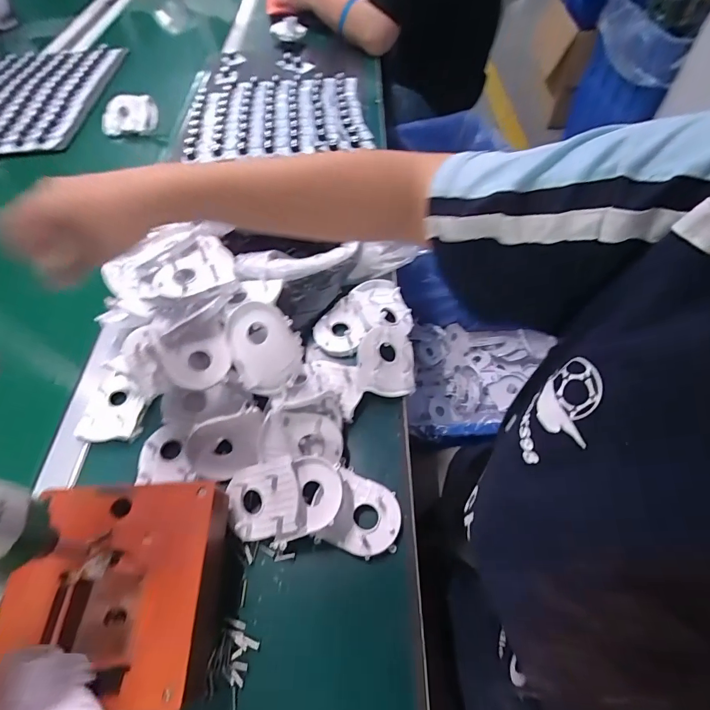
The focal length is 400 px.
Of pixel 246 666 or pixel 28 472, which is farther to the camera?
pixel 28 472

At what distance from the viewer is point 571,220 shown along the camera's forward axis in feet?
0.808

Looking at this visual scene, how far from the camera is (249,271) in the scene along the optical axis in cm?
46.7

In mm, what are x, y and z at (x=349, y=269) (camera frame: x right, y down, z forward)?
(-7, -109, 511)

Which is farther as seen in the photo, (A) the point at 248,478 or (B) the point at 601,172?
(A) the point at 248,478

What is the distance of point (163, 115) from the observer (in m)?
1.306

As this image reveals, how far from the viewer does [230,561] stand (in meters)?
0.366

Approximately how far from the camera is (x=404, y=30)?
784mm

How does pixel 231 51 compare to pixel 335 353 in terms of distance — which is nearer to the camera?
pixel 335 353

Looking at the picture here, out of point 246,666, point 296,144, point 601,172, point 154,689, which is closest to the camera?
point 601,172

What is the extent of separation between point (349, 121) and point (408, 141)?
16.33 inches

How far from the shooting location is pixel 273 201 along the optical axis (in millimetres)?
314

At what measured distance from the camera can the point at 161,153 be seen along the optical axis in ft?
2.722

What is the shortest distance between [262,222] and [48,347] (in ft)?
3.014

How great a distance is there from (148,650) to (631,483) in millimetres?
333

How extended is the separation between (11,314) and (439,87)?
115.0 centimetres

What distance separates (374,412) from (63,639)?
31.9 centimetres

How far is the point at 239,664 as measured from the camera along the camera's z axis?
0.328 metres

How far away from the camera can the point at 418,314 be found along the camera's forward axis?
36.36 inches

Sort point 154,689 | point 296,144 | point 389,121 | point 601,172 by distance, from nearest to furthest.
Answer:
1. point 601,172
2. point 154,689
3. point 296,144
4. point 389,121

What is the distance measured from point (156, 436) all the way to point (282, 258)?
24.2 centimetres

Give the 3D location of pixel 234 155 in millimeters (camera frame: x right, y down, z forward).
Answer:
(-216, -357, 716)

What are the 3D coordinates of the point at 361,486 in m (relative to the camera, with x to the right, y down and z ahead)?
(0.007, 0.127, 0.389)
